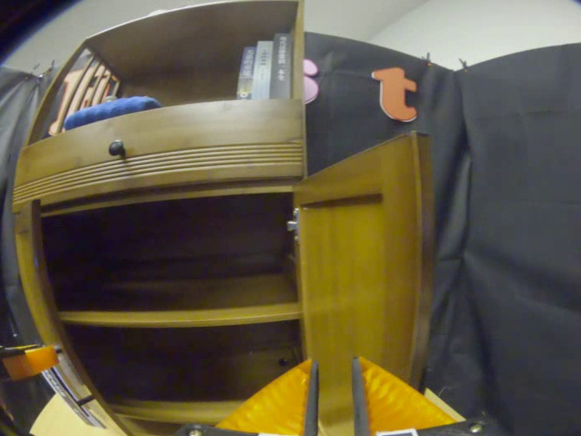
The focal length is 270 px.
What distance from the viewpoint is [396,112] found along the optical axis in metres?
0.848

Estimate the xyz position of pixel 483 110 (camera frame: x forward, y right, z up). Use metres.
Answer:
(0.764, 0.710, 0.514)

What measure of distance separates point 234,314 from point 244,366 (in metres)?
0.292

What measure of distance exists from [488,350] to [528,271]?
1.248ft

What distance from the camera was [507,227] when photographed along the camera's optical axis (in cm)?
67.6

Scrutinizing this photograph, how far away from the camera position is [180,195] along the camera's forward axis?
0.366 m

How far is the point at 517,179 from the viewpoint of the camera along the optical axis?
643 mm

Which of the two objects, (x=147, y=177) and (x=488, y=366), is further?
(x=488, y=366)

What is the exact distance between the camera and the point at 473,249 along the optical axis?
80.7cm

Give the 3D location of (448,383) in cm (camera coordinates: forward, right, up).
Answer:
(80.6, 67.5, -80.9)

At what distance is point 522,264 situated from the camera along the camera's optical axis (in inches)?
23.74

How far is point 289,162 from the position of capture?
37.7 cm

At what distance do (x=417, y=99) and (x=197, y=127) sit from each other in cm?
88.5

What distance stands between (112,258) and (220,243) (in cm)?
34.7

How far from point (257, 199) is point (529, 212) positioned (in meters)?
0.835

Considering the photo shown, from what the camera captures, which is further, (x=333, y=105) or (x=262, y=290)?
(x=333, y=105)

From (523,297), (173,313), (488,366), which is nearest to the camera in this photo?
(173,313)

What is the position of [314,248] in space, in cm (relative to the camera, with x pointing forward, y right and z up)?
(31.9, 2.9, -4.1)

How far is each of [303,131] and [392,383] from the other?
0.380m

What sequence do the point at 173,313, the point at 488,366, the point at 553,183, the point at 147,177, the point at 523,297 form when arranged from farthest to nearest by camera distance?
the point at 488,366, the point at 523,297, the point at 553,183, the point at 173,313, the point at 147,177

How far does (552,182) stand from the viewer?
0.512 m

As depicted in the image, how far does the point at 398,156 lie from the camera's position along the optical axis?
5.49 inches

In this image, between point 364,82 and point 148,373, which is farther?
point 364,82
